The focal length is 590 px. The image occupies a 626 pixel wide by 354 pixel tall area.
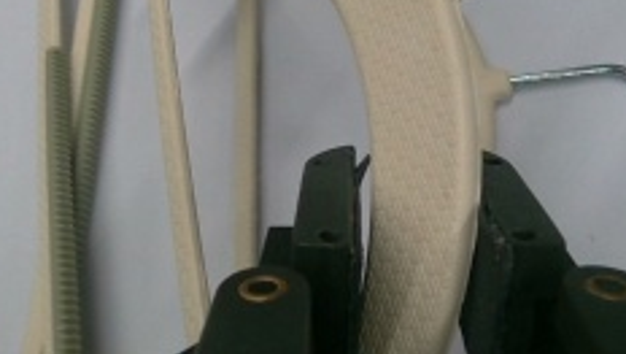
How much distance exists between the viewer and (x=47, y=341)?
15.7cm

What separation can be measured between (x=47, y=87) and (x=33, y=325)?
2.88 inches

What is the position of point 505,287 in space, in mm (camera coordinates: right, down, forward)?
(25, 14, 73)

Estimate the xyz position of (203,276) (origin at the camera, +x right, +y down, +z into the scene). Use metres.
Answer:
(-0.028, 0.026, 0.154)

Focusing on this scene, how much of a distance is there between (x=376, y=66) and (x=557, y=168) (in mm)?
75

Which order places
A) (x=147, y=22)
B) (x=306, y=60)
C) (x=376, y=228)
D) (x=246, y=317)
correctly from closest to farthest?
(x=246, y=317) < (x=376, y=228) < (x=306, y=60) < (x=147, y=22)

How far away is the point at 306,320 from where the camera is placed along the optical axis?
0.065 metres

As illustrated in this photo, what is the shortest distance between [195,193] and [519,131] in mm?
88

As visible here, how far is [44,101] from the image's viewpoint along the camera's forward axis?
186 millimetres

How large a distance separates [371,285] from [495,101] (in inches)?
3.24

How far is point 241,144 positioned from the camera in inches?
6.52

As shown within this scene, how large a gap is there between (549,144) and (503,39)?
3.4cm

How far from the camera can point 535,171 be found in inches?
5.54

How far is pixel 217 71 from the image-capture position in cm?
17.9

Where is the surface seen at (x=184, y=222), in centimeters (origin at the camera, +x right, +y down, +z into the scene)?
(-3.4, 1.2, 16.1)

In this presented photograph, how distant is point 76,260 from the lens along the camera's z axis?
166 mm

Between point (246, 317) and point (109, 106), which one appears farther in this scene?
point (109, 106)

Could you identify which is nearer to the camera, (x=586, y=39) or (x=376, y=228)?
(x=376, y=228)

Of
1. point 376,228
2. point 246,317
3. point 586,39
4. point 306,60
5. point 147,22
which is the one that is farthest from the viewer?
point 147,22

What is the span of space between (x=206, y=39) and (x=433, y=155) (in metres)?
0.122

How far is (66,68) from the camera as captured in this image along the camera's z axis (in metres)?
0.192

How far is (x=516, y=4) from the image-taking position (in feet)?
0.523

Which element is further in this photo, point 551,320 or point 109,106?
point 109,106
